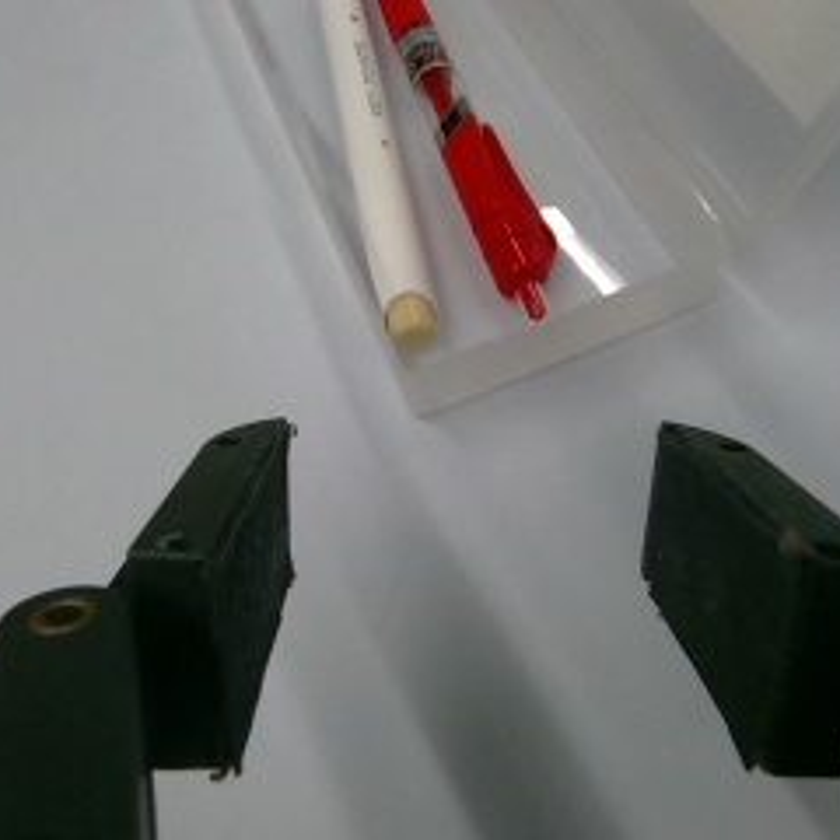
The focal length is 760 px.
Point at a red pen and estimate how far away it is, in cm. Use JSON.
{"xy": [512, 232], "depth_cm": 16.7}
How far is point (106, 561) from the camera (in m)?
0.16
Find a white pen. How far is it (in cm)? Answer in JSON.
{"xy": [383, 197], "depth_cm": 17.7}
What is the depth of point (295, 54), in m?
0.22
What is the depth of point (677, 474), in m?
0.09
